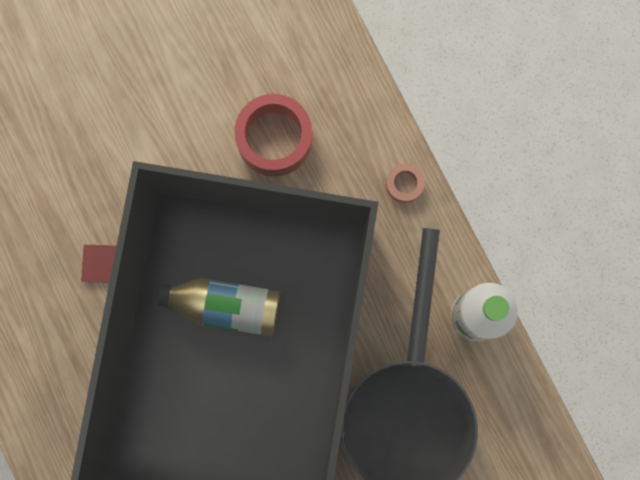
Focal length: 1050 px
[request] How far is the bottle at (224, 305) from where the picture was taken in meters?
[reply] 1.34 m.
[request] What's the range from the camera to the pot at (411, 405) in meters?
[reply] 1.39 m.
[request] depth of the point at (613, 232)
Answer in meters.
[reply] 2.37 m.
[request] How far from the tile at (97, 263) is the pot at (411, 405) in meters?
[reply] 0.46 m.
[request] Give me the range from the camera to the tile at (97, 263). Answer in meters.
[reply] 1.40 m.
[request] Where along the depth axis is the point at (324, 309), counting from the camera in meters?
[reply] 1.40 m.
[request] Looking at this photo, what's the depth of the point at (461, 8) in meters?
[reply] 2.44 m.
